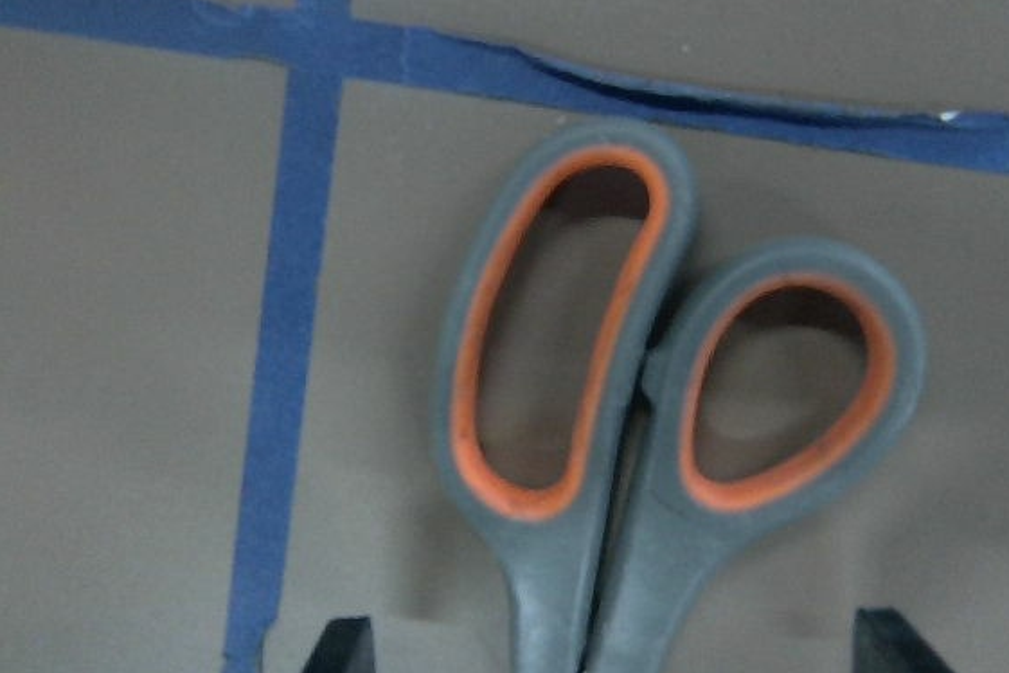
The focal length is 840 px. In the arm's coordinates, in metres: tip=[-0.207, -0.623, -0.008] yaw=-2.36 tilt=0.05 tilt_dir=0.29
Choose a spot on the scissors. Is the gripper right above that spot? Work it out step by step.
Scissors: at (664, 502)
Spot straight below the gripper: (608, 635)
Error right in the image ~ 0.009 m
Error up in the image ~ 0.030 m
Image right, in the arm's axes = (cos(yaw), sin(yaw)) = (cos(-2.36), sin(-2.36)) = (-0.710, -0.704)
Image up, in the arm's axes = (-sin(yaw), cos(yaw)) = (0.704, -0.710)
Move = error right * image right + error up * image up = 0.009 * (-0.710, -0.704) + 0.030 * (0.704, -0.710) = (0.015, -0.028) m
New position = tip + move = (-0.207, -0.623) + (0.015, -0.028) = (-0.192, -0.651) m
Length of the move = sqrt(0.015**2 + (-0.028)**2) = 0.032 m
Lined up (within 0.02 m)? 0.032 >= 0.02, so no
